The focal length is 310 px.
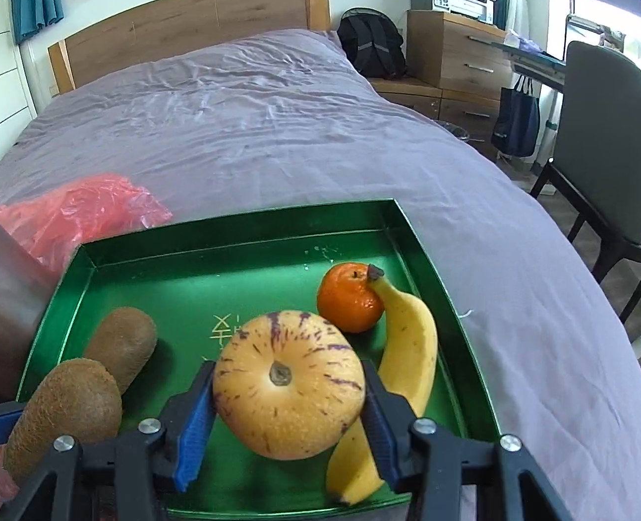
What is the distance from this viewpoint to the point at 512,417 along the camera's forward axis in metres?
0.142

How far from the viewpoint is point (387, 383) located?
143 mm

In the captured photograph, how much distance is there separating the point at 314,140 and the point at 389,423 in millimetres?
412

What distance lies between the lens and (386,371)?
149 mm

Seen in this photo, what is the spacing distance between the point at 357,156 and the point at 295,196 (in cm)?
12.9

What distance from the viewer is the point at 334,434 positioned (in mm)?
81

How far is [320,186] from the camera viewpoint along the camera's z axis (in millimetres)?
313

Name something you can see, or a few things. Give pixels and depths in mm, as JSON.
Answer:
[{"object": "pepino melon", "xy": [291, 381], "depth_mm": 87}]

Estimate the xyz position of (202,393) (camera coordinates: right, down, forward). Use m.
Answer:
(-0.038, 0.043, 0.087)

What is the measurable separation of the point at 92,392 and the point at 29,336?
0.475 feet

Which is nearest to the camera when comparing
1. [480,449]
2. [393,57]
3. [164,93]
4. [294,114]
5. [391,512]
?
[480,449]

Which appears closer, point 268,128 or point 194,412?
point 194,412

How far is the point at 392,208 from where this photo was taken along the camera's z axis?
0.254 meters

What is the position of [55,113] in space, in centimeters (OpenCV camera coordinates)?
(-116.5, -72.2, 87.2)

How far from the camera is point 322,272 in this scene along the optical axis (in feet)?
0.770

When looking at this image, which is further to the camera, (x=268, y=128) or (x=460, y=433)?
(x=268, y=128)

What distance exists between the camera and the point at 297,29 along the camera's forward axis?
115.0cm

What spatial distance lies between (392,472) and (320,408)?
2.9 centimetres
